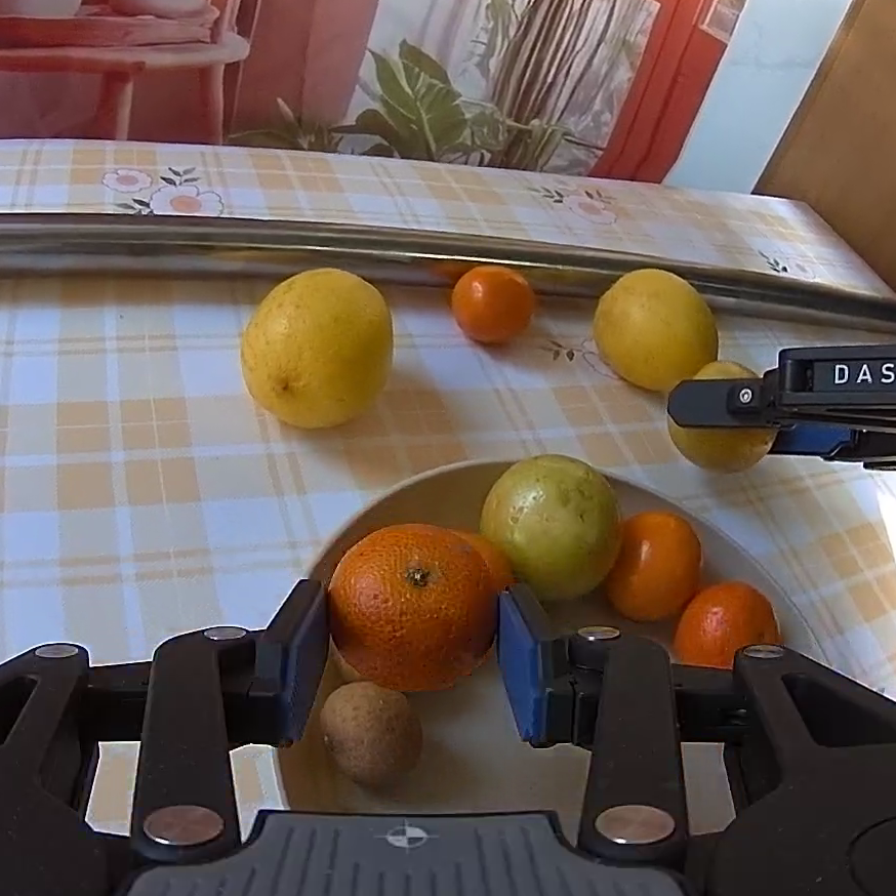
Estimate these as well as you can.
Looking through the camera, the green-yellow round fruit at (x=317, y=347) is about 25.7 cm away.
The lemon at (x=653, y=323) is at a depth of 33.2 cm.
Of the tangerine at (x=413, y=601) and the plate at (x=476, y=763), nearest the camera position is the tangerine.
